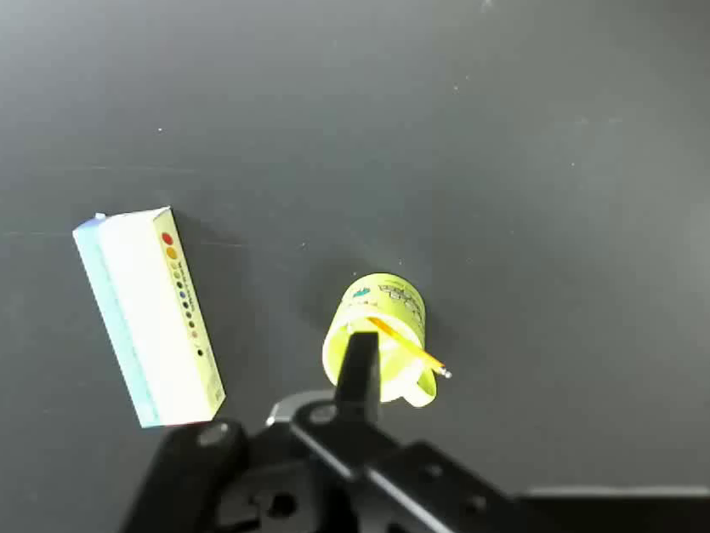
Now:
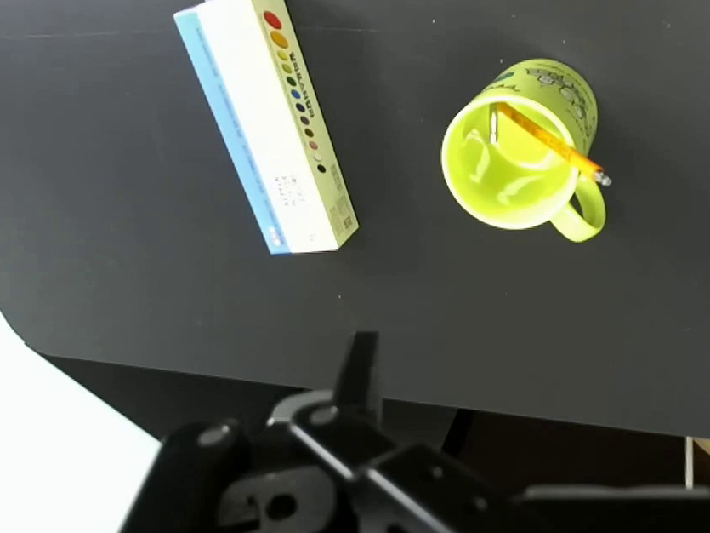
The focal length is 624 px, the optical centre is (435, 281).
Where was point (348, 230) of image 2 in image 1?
[218, 401]
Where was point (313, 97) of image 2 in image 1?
[193, 296]
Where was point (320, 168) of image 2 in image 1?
[199, 352]
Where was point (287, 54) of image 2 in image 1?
[176, 263]
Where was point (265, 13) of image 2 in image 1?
[163, 234]
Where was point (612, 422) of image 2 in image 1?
out of view
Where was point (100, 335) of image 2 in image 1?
out of view
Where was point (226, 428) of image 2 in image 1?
on the gripper
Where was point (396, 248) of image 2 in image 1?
[259, 413]
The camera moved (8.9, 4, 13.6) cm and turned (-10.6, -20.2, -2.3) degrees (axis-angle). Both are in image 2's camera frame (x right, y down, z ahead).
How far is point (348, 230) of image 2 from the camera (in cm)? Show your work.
In image 1: (218, 401)
Lens distortion: small
With the camera's turn undone = (218, 401) rotated by (10.6, 20.2, 2.3) degrees = (446, 276)
Shift in x = 446 - 348 = 98 px
Pixels from centre = 446 - 435 = 11 px
Depth = (focal length * move right - pixels from centre * move ahead) / shift = (624 * 8.9 - 11 * 13.6) / 98 = (5553.6 - 149.6) / 98 = 5404 / 98 = 55.1 cm
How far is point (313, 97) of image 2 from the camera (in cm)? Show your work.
In image 1: (193, 296)
Lens distortion: small
With the camera's turn undone = (193, 296) rotated by (10.6, 20.2, 2.3) degrees = (425, 177)
Shift in x = 425 - 313 = 112 px
Pixels from centre = 425 - 435 = -10 px
Depth = (focal length * move right - pixels from centre * move ahead) / shift = (624 * 8.9 - (-10) * 13.6) / 112 = (5553.6 - (-136)) / 112 = 5689.6 / 112 = 50.8 cm
